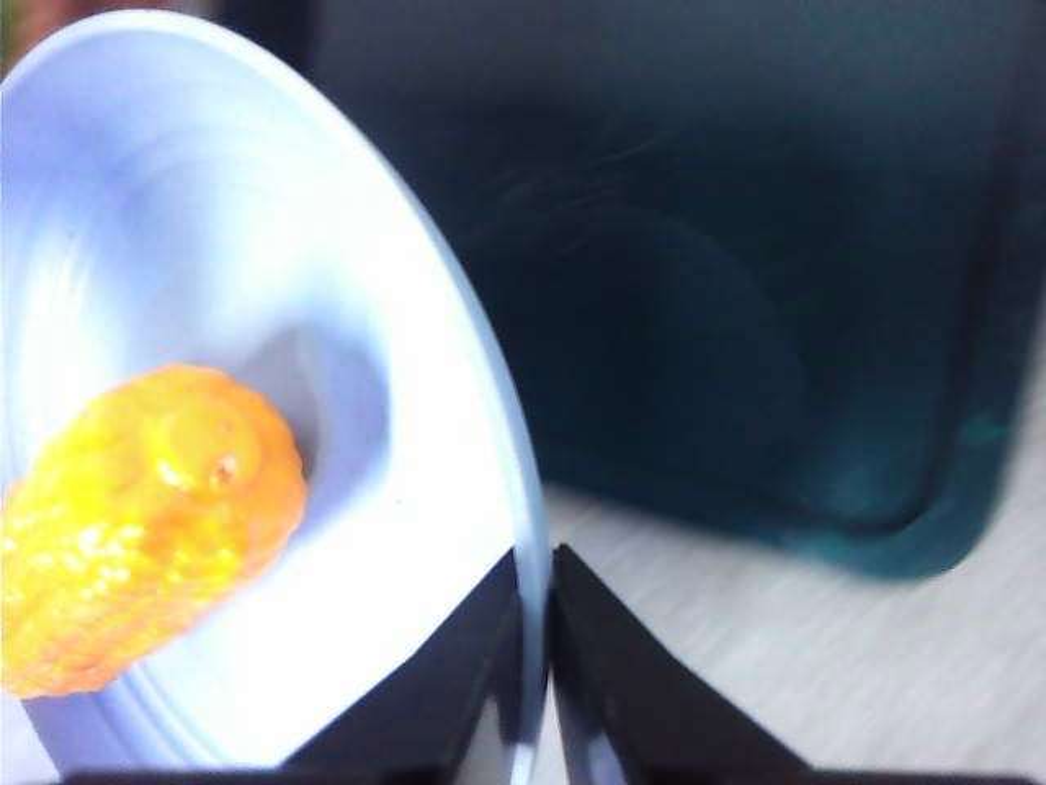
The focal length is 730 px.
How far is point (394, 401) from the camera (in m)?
0.149
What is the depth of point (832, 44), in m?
0.171
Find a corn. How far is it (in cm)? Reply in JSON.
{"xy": [141, 525], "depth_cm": 13.1}
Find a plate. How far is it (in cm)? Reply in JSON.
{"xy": [375, 327], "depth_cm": 14.7}
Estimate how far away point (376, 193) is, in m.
0.112
